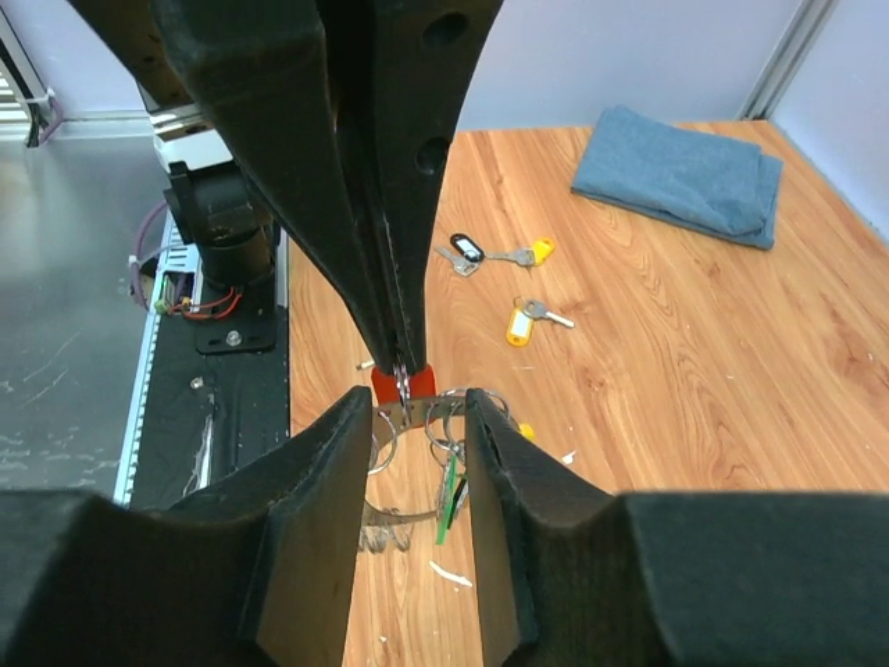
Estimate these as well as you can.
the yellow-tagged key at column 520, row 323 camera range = 21 inches
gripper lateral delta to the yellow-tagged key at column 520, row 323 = 3 inches right
